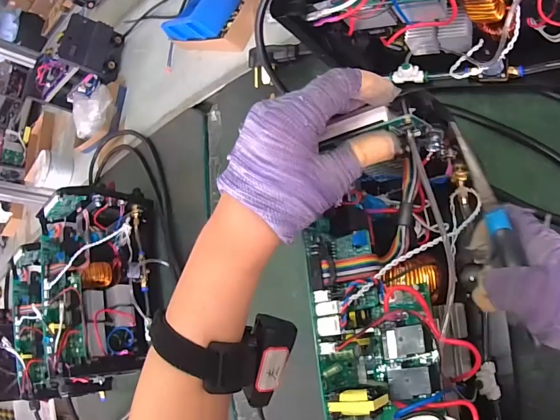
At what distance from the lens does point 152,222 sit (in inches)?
29.32

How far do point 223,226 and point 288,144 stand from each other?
0.070 m

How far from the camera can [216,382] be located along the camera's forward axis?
25.5cm

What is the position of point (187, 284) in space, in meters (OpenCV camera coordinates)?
(-0.063, 0.047, 0.271)

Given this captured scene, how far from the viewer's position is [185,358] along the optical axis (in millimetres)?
256

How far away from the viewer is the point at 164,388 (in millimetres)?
250

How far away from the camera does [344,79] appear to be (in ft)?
0.780

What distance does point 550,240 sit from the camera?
0.227m

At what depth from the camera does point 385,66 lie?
18.55 inches

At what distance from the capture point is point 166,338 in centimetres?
26.3

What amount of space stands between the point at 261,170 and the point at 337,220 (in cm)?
10.0

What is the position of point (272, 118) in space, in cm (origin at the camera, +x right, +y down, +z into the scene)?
(-0.6, -5.3, 23.6)

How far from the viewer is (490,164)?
40.5 centimetres

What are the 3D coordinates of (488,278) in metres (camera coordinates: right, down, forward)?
(0.127, 0.040, 0.230)
